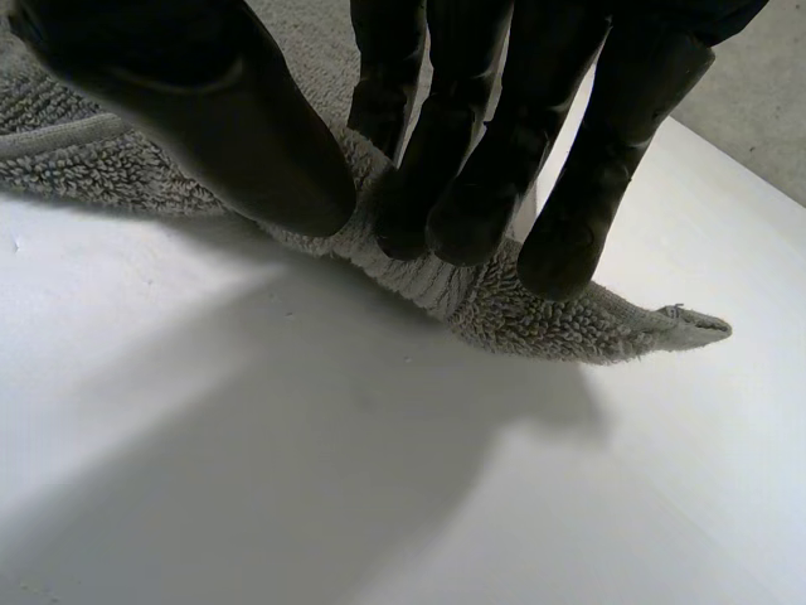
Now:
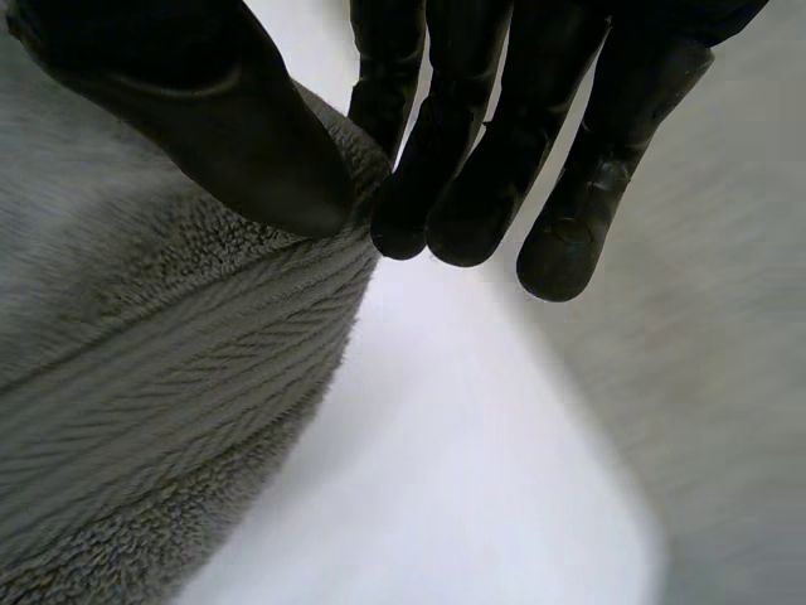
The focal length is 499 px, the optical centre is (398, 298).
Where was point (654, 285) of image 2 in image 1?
out of view
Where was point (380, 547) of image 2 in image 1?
[708, 285]
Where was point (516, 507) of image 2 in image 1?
[802, 264]
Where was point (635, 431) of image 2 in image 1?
out of view
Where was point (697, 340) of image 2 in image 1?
out of view
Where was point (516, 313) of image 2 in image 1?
[693, 112]
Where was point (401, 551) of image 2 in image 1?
[727, 289]
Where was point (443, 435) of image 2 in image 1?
[697, 204]
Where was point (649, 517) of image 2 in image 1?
out of view
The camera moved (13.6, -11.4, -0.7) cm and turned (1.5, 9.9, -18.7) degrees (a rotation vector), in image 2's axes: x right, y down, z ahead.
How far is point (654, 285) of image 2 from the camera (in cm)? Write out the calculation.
Same point in image 1: out of view, so can't triangulate
Depth ≈ 54.3 cm
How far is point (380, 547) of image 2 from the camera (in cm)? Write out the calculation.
Same point in image 1: (708, 285)
Lens distortion: small
With the camera's turn undone = (708, 285) rotated by (-1.5, -9.9, 18.7) degrees = (588, 377)
Shift in x = 588 - 380 = 208 px
Pixels from centre = 588 - 398 = 190 px
Depth = (focal length · move right - pixels from centre · move ahead) / shift = (499 · 13.6 - 190 · (-0.7)) / 208 = (6786.4 - (-133)) / 208 = 6919.4 / 208 = 33.3 cm
